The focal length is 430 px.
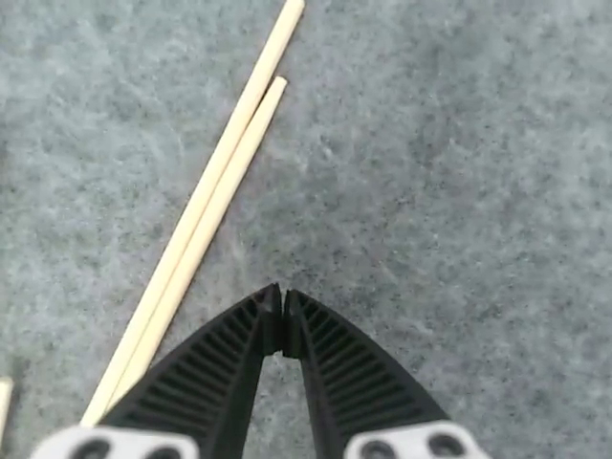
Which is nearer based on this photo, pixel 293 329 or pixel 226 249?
pixel 293 329

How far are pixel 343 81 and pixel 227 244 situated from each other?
63 millimetres

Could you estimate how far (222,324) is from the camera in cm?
10.7

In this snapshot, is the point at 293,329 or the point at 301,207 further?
the point at 301,207

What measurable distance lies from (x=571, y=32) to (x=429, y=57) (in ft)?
0.140

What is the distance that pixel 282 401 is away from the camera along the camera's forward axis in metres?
0.135

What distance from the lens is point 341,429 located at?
0.260 feet

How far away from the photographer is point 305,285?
0.135 m

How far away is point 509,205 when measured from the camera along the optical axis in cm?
13.2

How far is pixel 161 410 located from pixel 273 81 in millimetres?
98

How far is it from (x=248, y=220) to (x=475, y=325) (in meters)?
0.077

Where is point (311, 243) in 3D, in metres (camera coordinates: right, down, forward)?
(0.003, 0.006, 0.135)

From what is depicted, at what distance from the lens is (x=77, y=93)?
142 millimetres

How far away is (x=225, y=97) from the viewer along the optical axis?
5.43 inches

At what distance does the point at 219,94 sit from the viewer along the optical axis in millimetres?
138

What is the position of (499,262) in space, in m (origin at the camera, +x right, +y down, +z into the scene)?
(0.060, 0.011, 0.132)

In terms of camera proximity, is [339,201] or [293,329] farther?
[339,201]

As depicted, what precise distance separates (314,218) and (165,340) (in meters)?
0.061

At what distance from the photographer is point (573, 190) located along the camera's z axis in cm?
13.1

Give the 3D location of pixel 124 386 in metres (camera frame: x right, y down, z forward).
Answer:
(-0.056, 0.052, 0.139)

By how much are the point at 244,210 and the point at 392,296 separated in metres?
0.053
